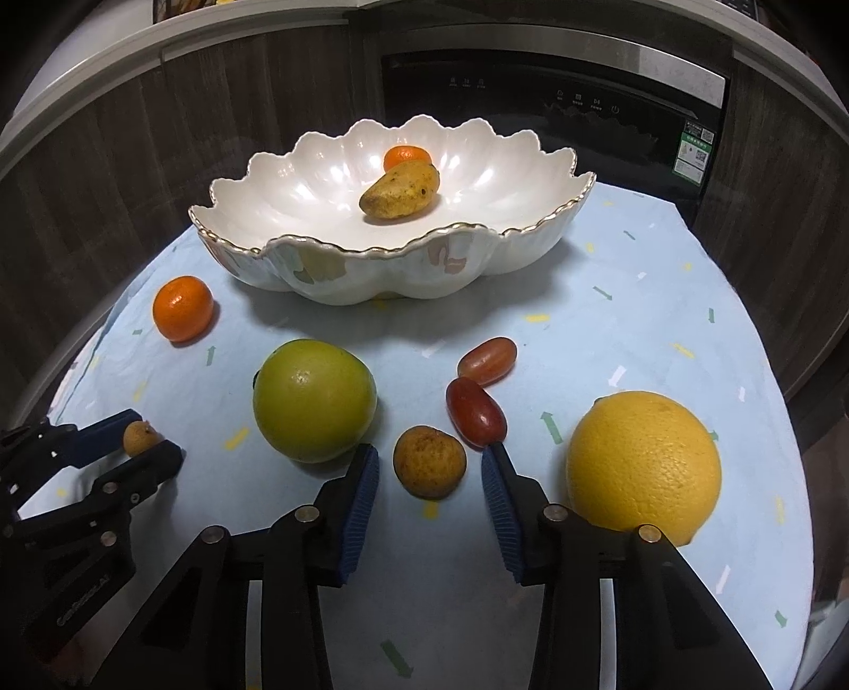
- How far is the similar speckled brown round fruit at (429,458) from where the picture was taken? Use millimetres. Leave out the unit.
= 106
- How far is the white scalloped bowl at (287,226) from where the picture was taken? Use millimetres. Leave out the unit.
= 240
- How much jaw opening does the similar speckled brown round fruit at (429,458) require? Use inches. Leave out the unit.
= 1.0
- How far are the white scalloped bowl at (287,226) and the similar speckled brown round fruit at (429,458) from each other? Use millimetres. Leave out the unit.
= 233
